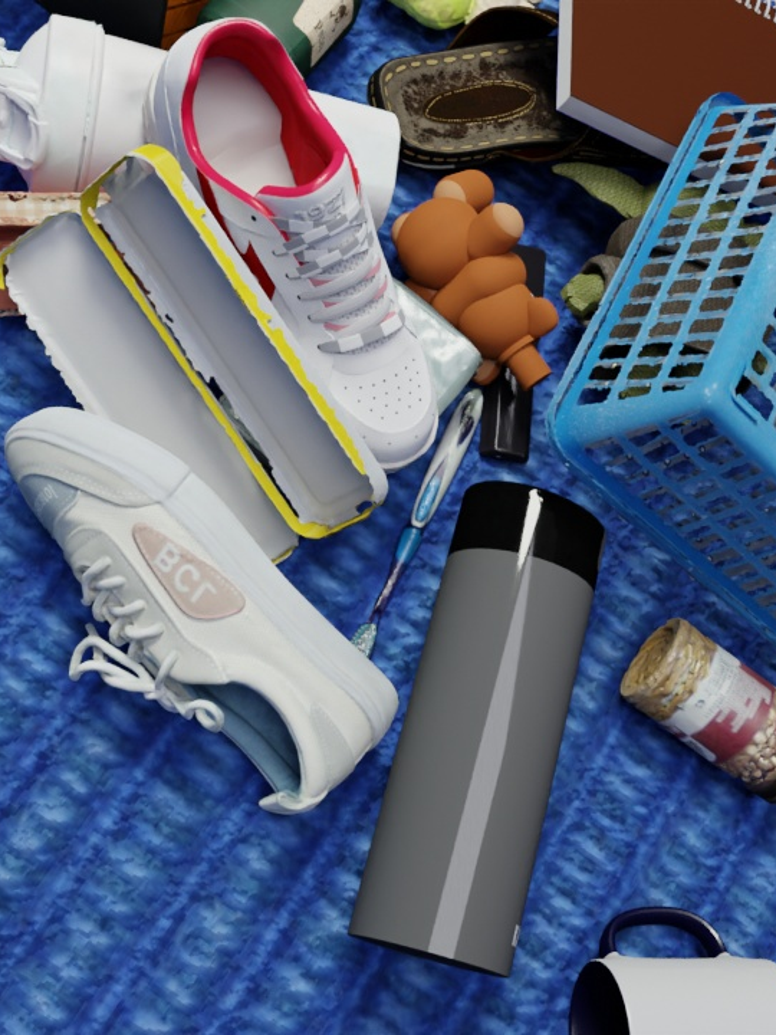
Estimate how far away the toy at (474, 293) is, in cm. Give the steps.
Edges: (422, 202), (545, 378)
Actual size across the line of sight: about 12.3 cm
Size in pixels = sqrt((545 - 422)^2 + (378 - 202)^2) = 215 px
Focal length: about 1320 px
Depth = focal length * actual size / size in pixels = 1320 * 12.3 / 215 = 75.5 cm
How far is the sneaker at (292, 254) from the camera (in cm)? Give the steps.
Edges: (169, 51), (435, 426)
Actual size across the line of sight: about 22.6 cm
Size in pixels = sqrt((435 - 169)^2 + (426 - 51)^2) = 460 px
Depth = focal length * actual size / size in pixels = 1320 * 22.6 / 460 = 64.9 cm
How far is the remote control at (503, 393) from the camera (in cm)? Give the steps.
Edges: (527, 245), (502, 461)
Actual size across the line of sight: about 13.0 cm
Size in pixels = sqrt((527 - 502)^2 + (461 - 245)^2) = 217 px
Depth = focal length * actual size / size in pixels = 1320 * 13.0 / 217 = 79.1 cm
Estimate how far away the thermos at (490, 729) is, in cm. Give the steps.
Edges: (543, 491), (427, 958)
Actual size across the line of sight: about 24.9 cm
Size in pixels = sqrt((543 - 427)^2 + (958 - 491)^2) = 481 px
Depth = focal length * actual size / size in pixels = 1320 * 24.9 / 481 = 68.3 cm
